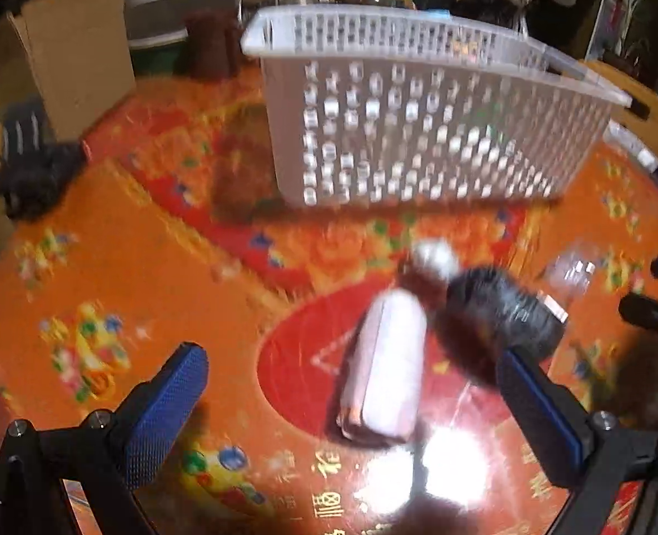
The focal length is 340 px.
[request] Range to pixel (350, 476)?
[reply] ~14 centimeters
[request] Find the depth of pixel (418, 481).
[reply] ~13 centimeters
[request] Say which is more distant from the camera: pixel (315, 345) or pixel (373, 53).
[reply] pixel (315, 345)
